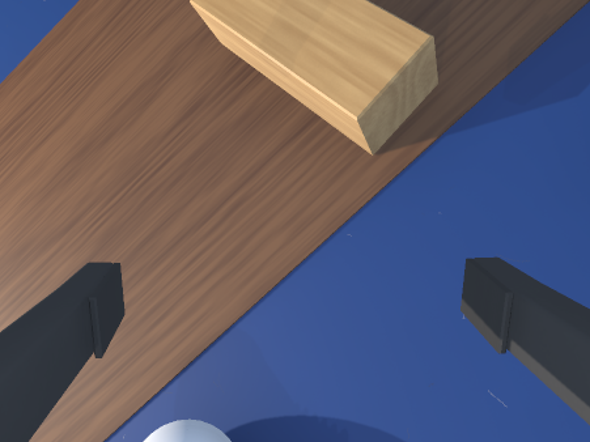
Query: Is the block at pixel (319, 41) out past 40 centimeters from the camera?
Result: No
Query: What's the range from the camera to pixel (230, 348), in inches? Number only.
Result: 9.1
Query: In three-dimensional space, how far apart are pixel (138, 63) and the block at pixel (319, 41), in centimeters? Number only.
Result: 13.6
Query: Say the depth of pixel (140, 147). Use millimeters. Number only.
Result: 277
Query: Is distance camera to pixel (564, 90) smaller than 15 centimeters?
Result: No
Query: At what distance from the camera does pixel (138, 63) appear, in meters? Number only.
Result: 0.294
